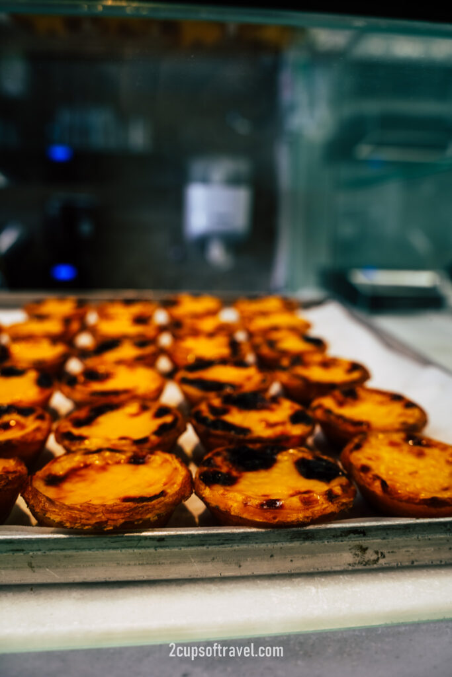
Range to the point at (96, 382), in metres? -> 0.447 m.
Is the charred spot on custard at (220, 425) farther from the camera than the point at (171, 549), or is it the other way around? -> The charred spot on custard at (220, 425).
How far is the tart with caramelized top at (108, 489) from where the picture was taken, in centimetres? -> 31.5 cm.
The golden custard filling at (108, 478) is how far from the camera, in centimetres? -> 32.4 cm.
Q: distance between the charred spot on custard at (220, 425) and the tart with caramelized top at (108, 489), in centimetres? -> 8.2 cm.
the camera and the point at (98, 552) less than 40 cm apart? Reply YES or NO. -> YES.
